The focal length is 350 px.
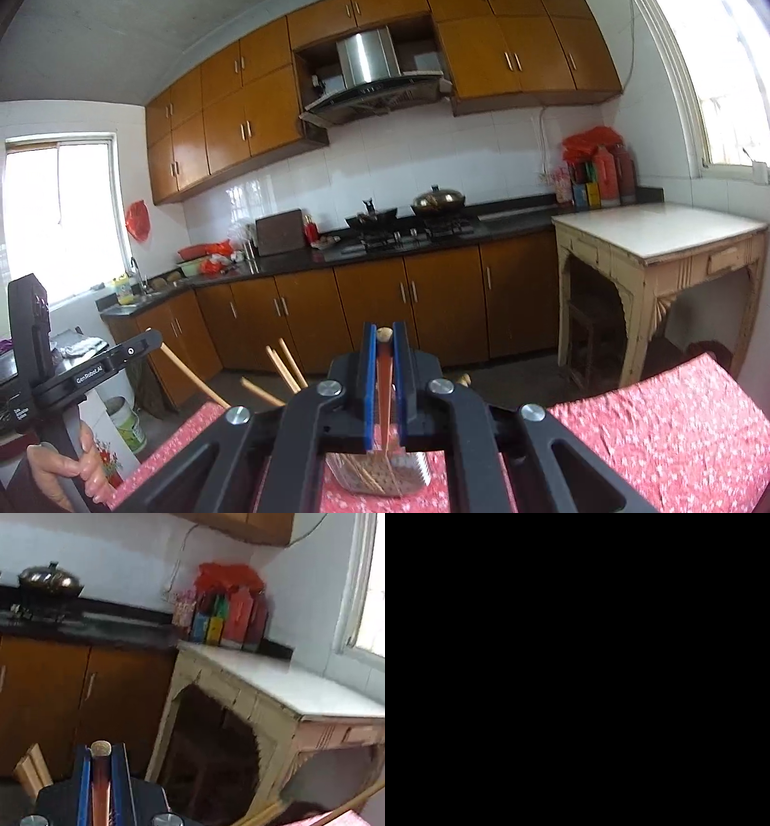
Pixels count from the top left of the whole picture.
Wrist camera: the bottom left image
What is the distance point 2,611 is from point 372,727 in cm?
157.9

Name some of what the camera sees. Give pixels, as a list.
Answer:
- cream side table (291, 690)

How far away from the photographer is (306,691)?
1.251 meters

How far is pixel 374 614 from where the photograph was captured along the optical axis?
5.796 ft

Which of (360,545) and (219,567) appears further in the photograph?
(219,567)

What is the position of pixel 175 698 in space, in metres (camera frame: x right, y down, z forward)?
(-0.074, 0.131, 1.570)

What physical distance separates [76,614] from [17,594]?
333 mm

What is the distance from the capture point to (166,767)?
1.576 metres

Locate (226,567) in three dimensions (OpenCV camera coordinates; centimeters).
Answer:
(23.8, -63.6, 217.7)

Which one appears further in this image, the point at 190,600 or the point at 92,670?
the point at 190,600

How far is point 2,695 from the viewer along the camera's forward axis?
4.138 ft

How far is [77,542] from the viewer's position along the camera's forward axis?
5.766 ft

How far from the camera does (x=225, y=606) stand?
82.59 inches

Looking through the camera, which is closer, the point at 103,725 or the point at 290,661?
the point at 103,725

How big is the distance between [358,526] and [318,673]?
83.3 cm

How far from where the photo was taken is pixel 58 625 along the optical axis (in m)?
1.418

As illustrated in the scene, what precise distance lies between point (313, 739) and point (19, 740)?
1163mm

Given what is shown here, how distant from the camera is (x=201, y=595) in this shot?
84.20 inches
